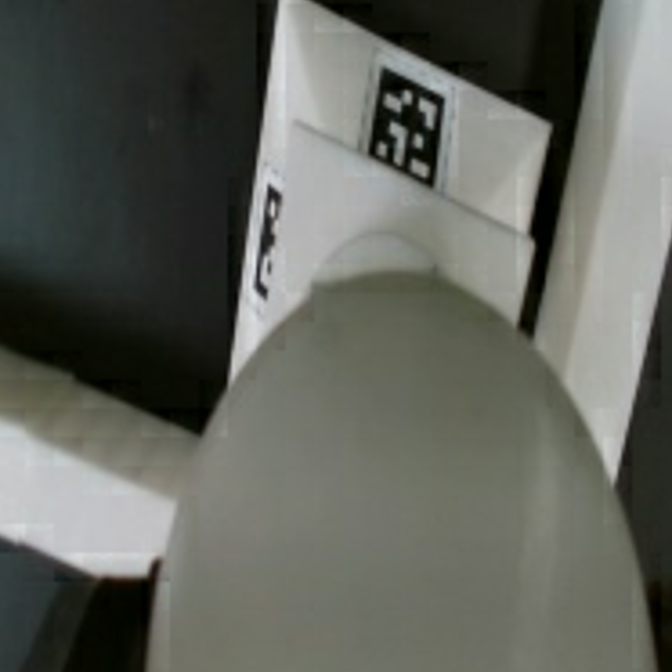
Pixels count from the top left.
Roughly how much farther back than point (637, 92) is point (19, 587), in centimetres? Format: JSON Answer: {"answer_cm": 6.9}
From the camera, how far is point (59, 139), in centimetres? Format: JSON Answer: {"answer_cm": 19.0}
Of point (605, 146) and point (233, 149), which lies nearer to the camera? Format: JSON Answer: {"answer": "point (605, 146)"}
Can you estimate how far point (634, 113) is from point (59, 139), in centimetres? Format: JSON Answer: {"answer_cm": 17.5}
